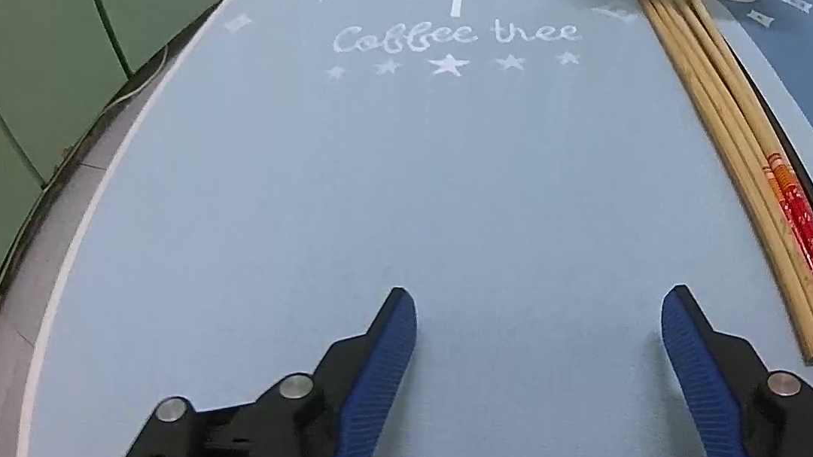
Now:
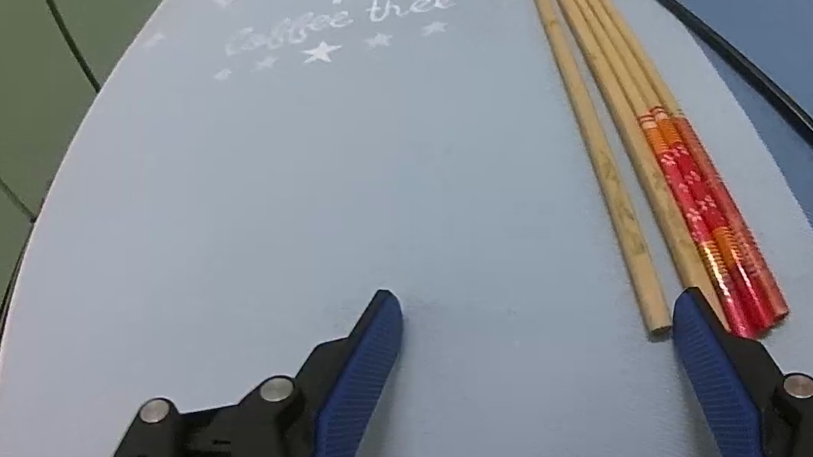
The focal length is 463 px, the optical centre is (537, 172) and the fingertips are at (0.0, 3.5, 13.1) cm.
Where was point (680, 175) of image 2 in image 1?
[795, 218]
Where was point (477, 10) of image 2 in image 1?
[604, 47]
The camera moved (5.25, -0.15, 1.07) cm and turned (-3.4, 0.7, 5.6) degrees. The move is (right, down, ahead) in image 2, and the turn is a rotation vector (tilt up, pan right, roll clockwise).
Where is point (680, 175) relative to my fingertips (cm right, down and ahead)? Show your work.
Same point in image 1: (795, 218)
Lens distortion: too large to triangulate
Estimated depth ~ 14.4 cm
Right of the camera ~ 4.6 cm
Down from the camera ~ 0.1 cm
Offset = (right, down, depth) - fingertips = (4.6, 0.1, 14.4) - (0.0, 3.5, 13.1) = (4.6, -3.4, 1.3) cm
Between the fingers? no
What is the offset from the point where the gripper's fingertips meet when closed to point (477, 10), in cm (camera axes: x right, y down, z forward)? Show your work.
Same point in image 1: (604, 47)
Lens distortion: small
Corrected for the turn = (604, 47) rotated by (3.4, -0.7, -5.6) degrees = (585, 11)
Disparity in x = 585 - 477 = 108 px
Pixels from centre = 585 - 537 = 48 px
Depth = (focal length * move right - pixels from centre * move ahead) / disparity = (463 * 5.25 - 48 * 1.07) / 108 = (2430.75 - 51.36) / 108 = 2379.39 / 108 = 22.0 cm
Right of the camera ~ -3.0 cm
Down from the camera ~ -8.1 cm
Offset = (right, down, depth) - fingertips = (-3.0, -8.1, 22.0) - (0.0, 3.5, 13.1) = (-3.0, -11.6, 8.9) cm
Between the fingers? no
